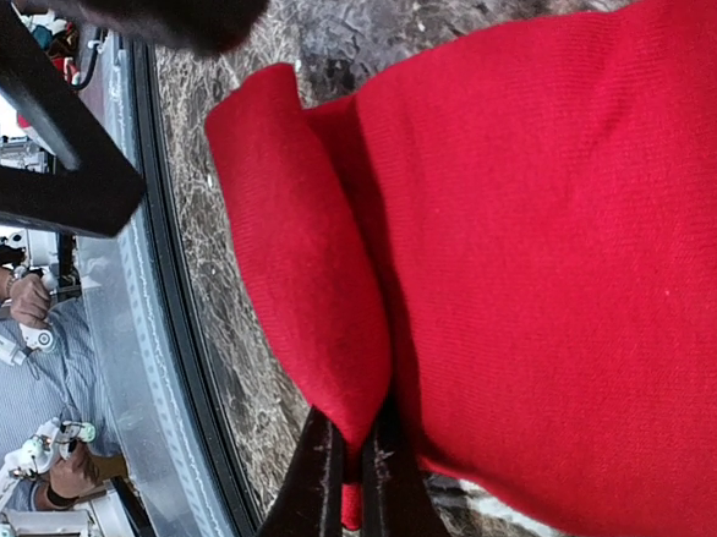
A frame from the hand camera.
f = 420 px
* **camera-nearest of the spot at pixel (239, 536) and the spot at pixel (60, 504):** the spot at pixel (239, 536)
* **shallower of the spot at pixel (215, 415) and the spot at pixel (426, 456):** the spot at pixel (426, 456)
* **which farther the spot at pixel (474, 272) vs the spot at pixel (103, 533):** the spot at pixel (103, 533)
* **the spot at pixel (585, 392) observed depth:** 5.0 cm
